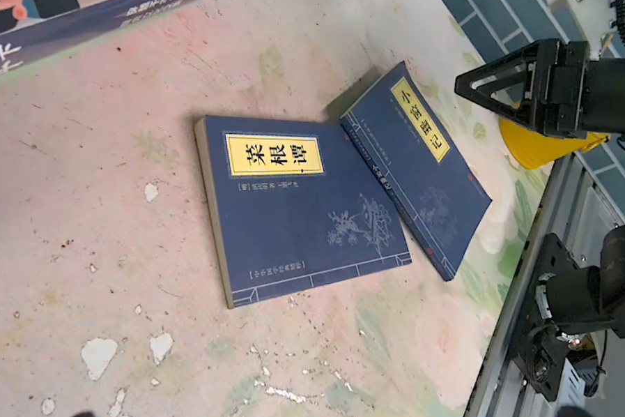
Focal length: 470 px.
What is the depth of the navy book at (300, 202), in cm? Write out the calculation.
Physical span ≈ 12.9 cm
Edges: (281, 120), (320, 284)
Span in pixels = sqrt((320 - 281)^2 + (284 - 120)^2) = 169 px
Distance from the camera = focal length * physical span / span in pixels = 470 * 12.9 / 169 = 35.9 cm
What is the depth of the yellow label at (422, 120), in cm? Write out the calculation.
Physical span ≈ 9.2 cm
Edges: (396, 82), (445, 154)
Span in pixels = sqrt((445 - 396)^2 + (154 - 82)^2) = 87 px
Distance from the camera = focal length * physical span / span in pixels = 470 * 9.2 / 87 = 49.7 cm
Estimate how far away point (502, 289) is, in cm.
51.6
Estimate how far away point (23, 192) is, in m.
0.277
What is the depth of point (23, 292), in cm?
25.8
